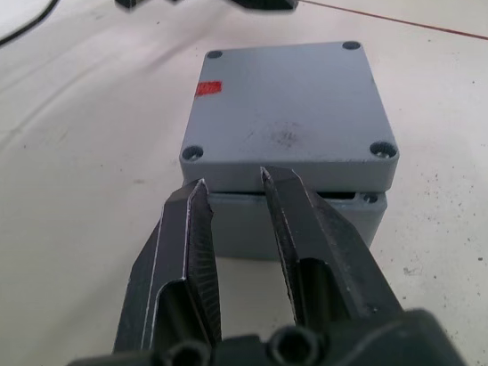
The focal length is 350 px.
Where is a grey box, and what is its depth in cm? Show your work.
Pixel: (300, 109)
Edge pixels: (189, 118), (385, 116)
Size in the image = √((385 − 189)² + (118 − 116)²) = 196 px
True size ≈ 6.6 cm
Depth = focal length × true size ÷ size in the image = 350 × 6.6 ÷ 196 = 11.8 cm
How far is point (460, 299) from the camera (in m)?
0.13
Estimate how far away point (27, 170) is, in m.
0.20
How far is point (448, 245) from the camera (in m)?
0.14
